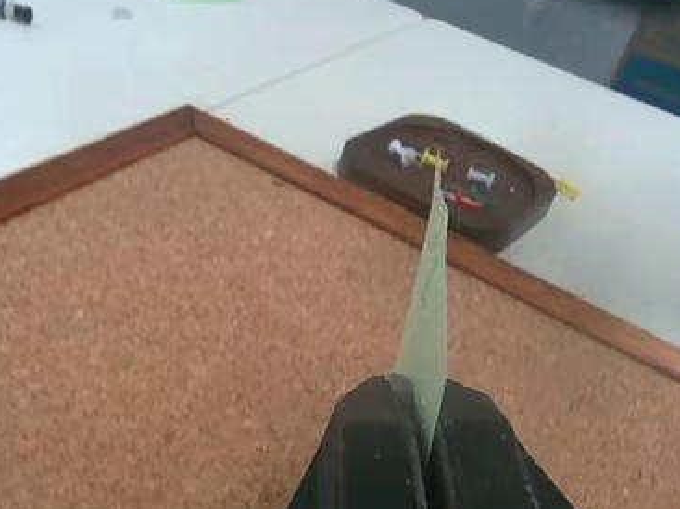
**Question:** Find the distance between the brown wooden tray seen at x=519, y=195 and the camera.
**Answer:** 0.344 m

